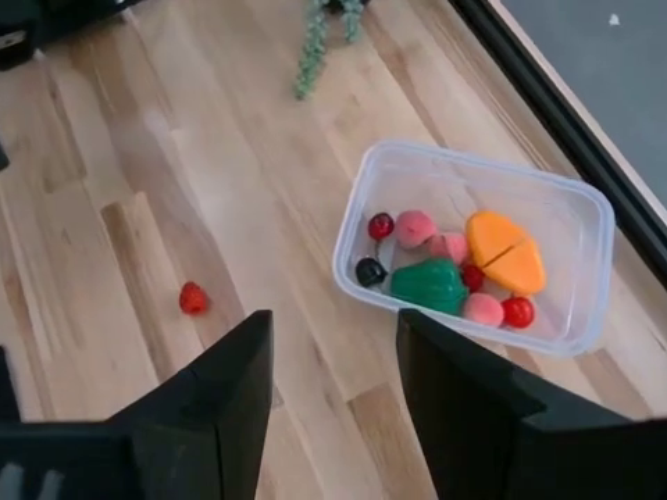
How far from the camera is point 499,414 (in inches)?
2.51

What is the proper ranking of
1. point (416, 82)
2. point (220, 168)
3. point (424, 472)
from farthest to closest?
point (416, 82) > point (220, 168) > point (424, 472)

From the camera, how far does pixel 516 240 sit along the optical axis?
36.2 centimetres

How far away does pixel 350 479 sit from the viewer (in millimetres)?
338

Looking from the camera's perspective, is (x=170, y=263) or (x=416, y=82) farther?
(x=416, y=82)

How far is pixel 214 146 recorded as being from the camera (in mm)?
429

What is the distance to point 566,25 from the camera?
1557mm

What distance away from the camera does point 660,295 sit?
387mm

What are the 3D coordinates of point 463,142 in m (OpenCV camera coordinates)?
(0.119, -0.100, 0.430)

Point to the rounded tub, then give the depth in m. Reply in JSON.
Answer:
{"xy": [477, 249], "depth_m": 0.366}

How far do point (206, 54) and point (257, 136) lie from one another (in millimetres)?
116

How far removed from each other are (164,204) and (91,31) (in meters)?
0.23

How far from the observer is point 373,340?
372mm

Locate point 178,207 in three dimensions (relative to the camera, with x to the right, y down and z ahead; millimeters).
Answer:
(-144, -39, 408)

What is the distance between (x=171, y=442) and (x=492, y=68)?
0.49m

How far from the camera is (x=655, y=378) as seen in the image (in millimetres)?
366

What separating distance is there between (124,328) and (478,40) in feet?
1.43

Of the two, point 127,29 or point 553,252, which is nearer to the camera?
point 553,252
